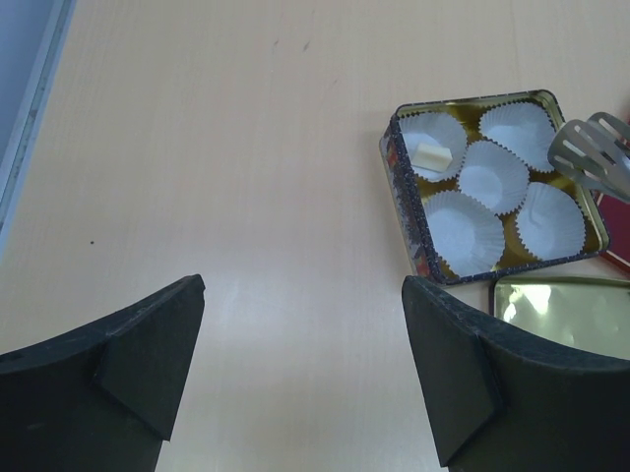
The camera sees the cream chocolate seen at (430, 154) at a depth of 14.8 in.
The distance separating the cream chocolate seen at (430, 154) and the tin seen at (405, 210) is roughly 2.6 in.
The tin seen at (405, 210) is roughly 6.5 in across.
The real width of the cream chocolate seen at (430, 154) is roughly 1.4 in.
